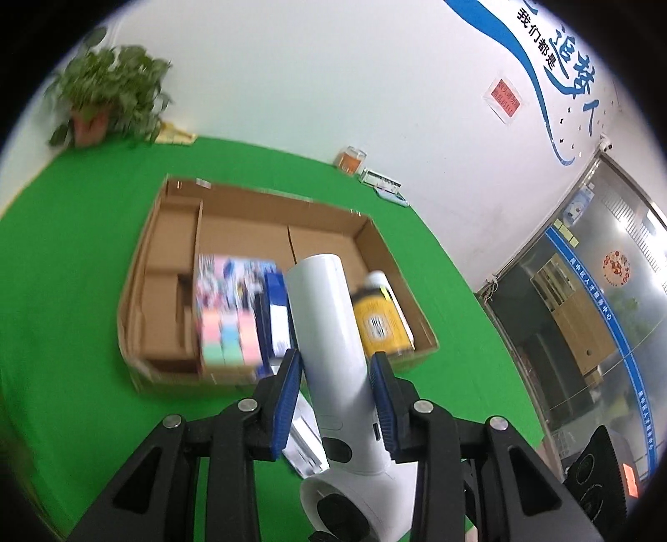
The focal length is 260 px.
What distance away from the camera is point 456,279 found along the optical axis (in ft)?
2.498

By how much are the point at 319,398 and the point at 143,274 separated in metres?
0.276

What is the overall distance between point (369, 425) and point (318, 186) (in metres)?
0.733

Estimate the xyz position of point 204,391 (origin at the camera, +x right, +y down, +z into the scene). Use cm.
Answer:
(-13.4, 10.7, 22.8)

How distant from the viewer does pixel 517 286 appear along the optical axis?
6.454 ft

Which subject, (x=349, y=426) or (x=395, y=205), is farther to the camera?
(x=395, y=205)

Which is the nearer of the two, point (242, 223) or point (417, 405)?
point (417, 405)

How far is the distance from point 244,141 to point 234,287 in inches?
27.21

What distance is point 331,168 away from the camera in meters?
0.900

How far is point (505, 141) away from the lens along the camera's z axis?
0.971 m

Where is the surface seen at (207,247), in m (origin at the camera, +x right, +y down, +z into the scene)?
(-0.208, -0.068, 0.387)

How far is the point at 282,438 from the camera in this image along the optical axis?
0.238 ft

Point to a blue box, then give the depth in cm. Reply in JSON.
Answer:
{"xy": [277, 308], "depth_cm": 28.1}

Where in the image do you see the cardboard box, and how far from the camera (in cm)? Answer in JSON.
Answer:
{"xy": [165, 233], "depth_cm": 30.6}

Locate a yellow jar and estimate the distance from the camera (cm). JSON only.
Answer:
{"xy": [382, 323], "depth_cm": 34.0}

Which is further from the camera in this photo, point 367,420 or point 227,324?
point 227,324

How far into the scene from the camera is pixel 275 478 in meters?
0.224

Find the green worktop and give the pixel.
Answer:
(75, 300)

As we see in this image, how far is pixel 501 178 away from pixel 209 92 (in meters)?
1.512

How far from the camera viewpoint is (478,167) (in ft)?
3.587

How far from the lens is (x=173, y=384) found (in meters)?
0.197
